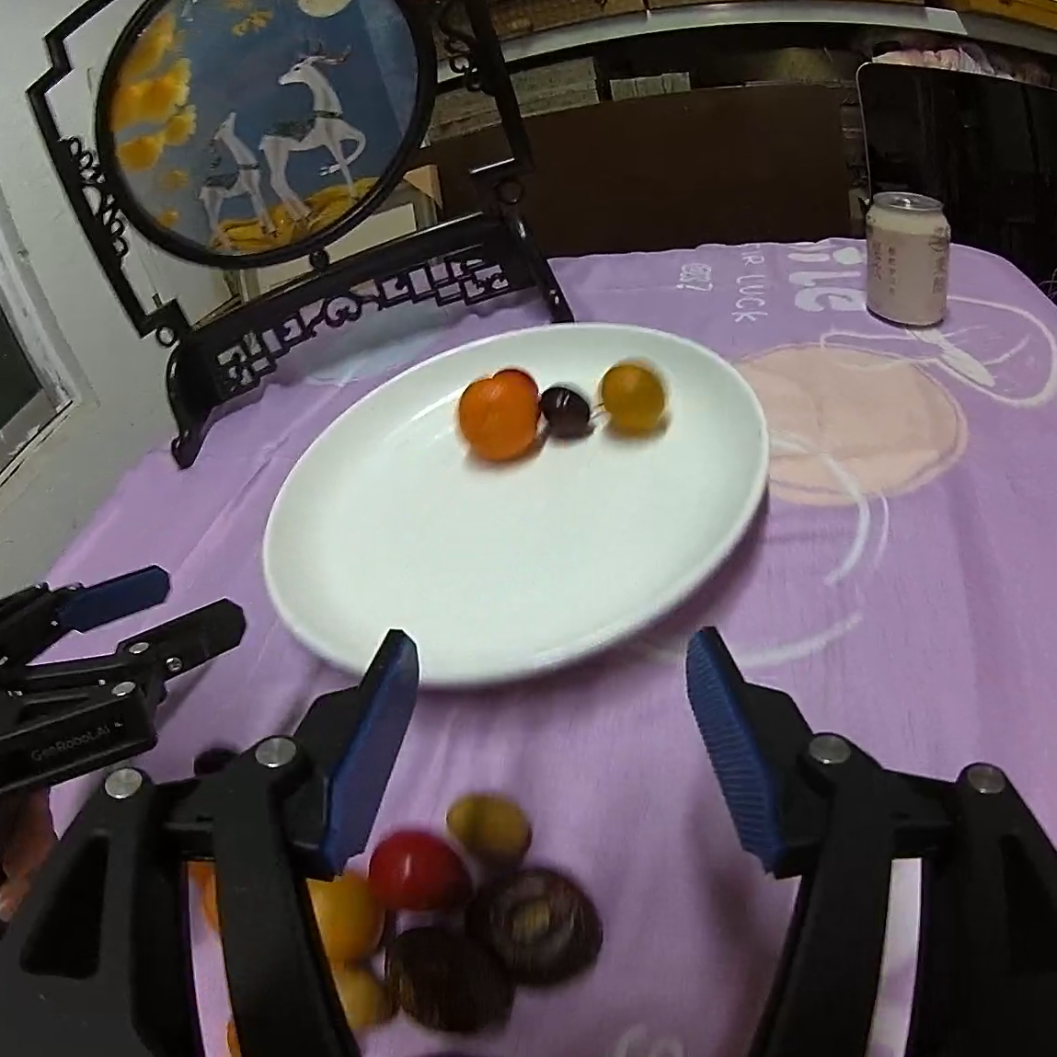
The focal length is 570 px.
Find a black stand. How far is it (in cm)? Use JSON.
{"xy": [484, 255], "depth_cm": 47.0}
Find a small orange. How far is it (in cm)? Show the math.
Pixel: (499, 408)
Edges: (498, 374), (498, 461)
Apparent span = 461 - 374 = 87 px
Real span: about 4.6 cm
Distance from the camera = focal length * real span / apparent span = 570 * 4.6 / 87 = 30.1 cm
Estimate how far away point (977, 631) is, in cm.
16.9
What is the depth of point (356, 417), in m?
0.342
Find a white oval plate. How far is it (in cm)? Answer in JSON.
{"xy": [525, 566], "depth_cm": 25.1}
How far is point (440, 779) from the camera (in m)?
0.186
